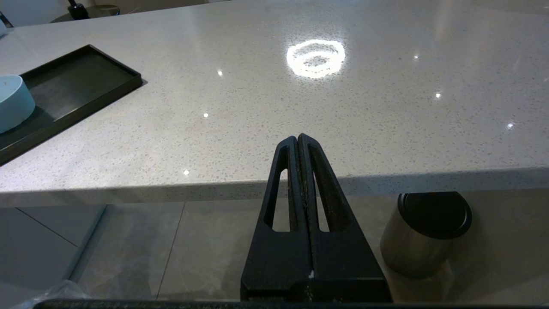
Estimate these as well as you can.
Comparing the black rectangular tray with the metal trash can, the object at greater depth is the metal trash can.
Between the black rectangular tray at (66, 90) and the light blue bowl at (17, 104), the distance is 3.3 inches.
